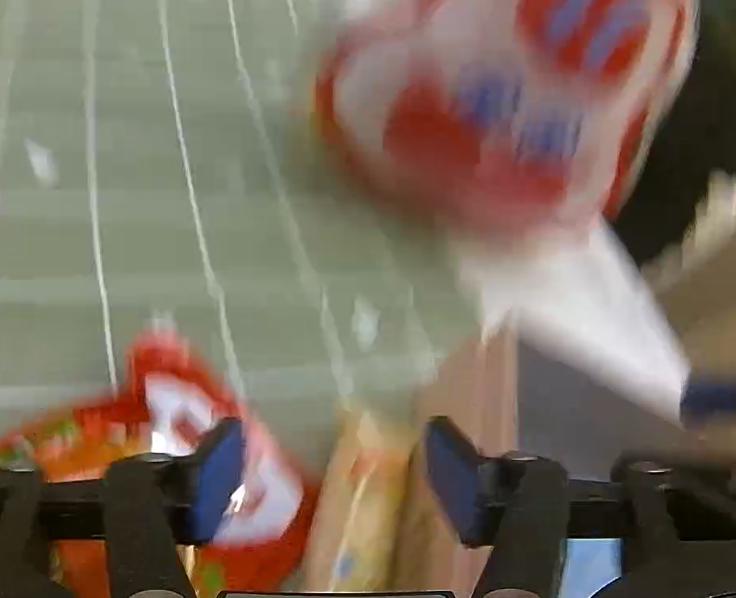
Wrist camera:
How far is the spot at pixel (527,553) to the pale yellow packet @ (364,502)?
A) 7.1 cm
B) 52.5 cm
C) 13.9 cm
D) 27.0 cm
C)

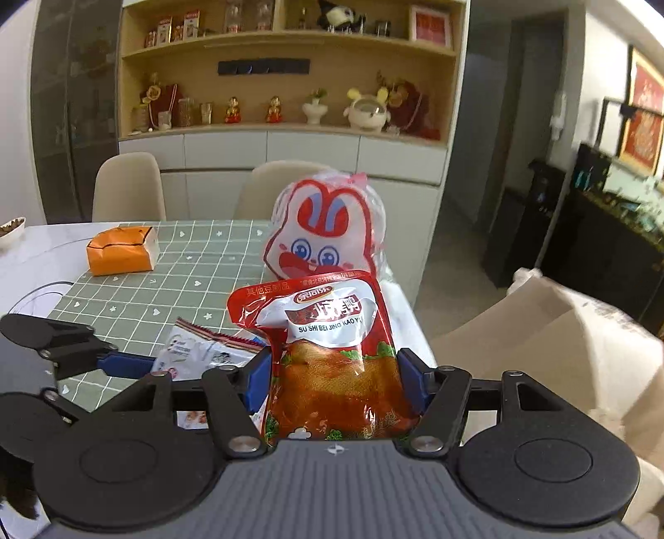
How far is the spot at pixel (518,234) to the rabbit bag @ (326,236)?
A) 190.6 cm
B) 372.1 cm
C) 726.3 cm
A)

